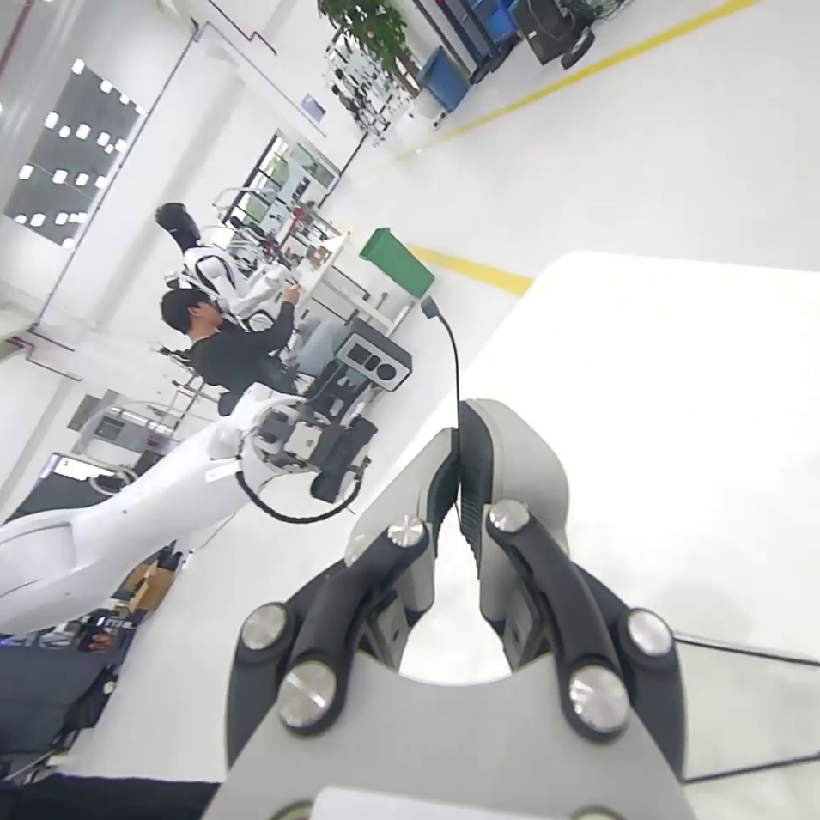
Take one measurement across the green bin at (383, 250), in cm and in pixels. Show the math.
True size ≈ 48.7 cm
Edge pixels: (369, 239), (430, 285)
Size in pixels = √((430 - 369)² + (285 - 239)²) = 76 px
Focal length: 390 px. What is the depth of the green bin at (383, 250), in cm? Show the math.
Depth = focal length · true size / size in pixels = 390 · 48.7 / 76 = 249.9 cm
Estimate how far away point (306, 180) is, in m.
5.410
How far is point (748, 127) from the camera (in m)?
1.365
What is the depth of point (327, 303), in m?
3.050
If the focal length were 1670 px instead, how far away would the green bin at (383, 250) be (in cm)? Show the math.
Depth = focal length · true size / size in pixels = 1670 · 48.7 / 76 = 1070.1 cm
